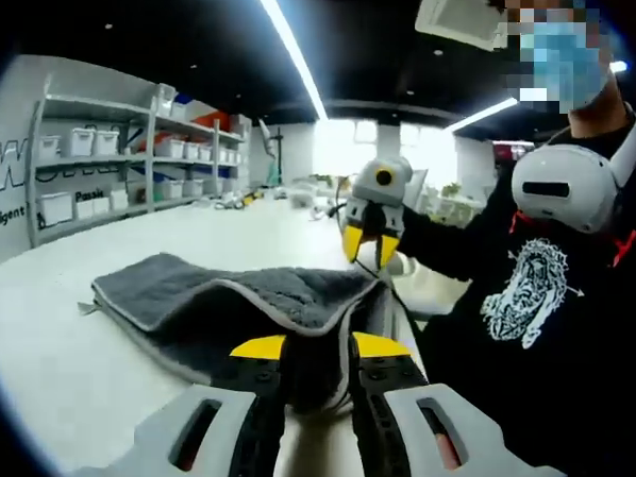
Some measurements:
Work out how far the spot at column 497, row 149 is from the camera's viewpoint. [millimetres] 2052 mm
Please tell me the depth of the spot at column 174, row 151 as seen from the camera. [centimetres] 237.6 cm
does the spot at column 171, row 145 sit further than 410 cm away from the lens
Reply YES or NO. NO
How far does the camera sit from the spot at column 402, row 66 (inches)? 104.3 in
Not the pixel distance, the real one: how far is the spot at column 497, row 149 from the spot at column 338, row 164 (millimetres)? 4026 mm
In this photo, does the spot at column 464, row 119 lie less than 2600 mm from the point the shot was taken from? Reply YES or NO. NO
